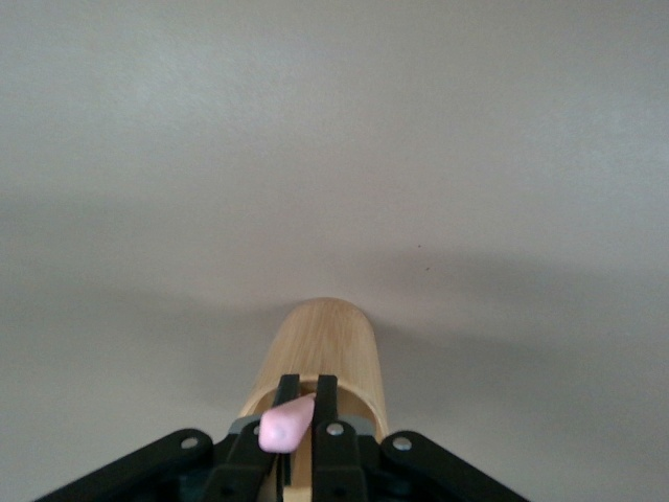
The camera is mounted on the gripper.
Question: Please report the distance between the lens and the spot at column 568, row 420. [inches] Say it as you would aloud.
Answer: Thirteen inches.

Question: What's the camera's distance to the spot at column 38, row 361? [inches] Say it as you would aloud.
Answer: Fourteen inches.

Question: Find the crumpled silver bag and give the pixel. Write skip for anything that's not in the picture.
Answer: skip

Question: Between the tan cup at column 326, row 357 and the spot at column 354, row 337, what's the distance? [inches] Say it as you would aloud. Write skip for anything that's not in the picture.
Answer: Two inches.

